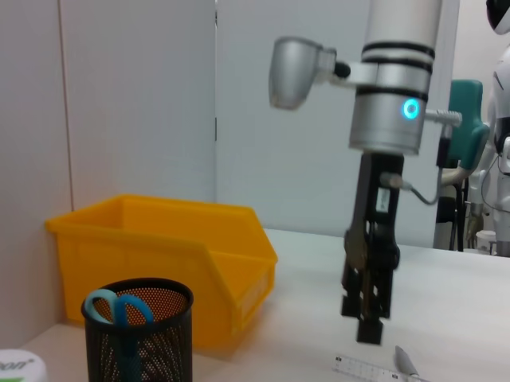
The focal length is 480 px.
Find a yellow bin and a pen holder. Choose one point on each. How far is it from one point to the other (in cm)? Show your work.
Yellow bin: pixel (186, 230), depth ≈ 60.7 cm
Pen holder: pixel (139, 352), depth ≈ 34.1 cm
Gap across the image ≈ 6.5 cm
Depth gap = 60.7 - 34.1 = 26.6 cm
Distance = √(gap across the image² + depth gap²) = √(6.5² + 26.6²) = 27.4 cm
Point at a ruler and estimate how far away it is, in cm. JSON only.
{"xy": [353, 368], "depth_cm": 47.1}
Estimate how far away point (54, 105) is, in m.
0.51
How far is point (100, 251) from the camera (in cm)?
50.2
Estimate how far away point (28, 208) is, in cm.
49.1
